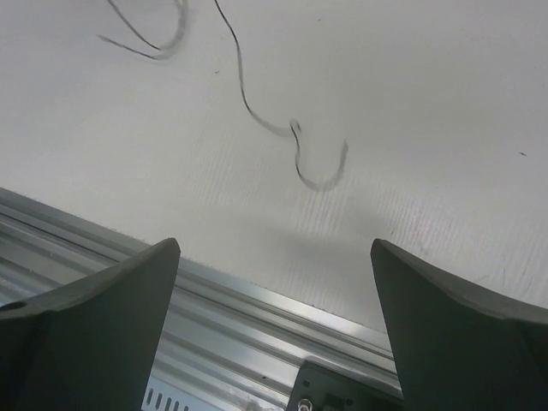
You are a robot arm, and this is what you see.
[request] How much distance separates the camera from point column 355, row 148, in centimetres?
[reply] Somewhere near 30.3 centimetres.
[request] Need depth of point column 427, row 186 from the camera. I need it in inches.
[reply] Close to 11.3 inches.
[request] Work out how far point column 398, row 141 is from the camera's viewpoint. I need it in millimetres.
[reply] Approximately 294 millimetres.
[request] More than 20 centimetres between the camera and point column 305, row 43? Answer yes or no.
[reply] yes
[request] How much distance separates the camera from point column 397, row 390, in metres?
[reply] It's about 0.293 metres away.
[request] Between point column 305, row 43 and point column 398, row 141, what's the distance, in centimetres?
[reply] Around 12.9 centimetres, point to point.
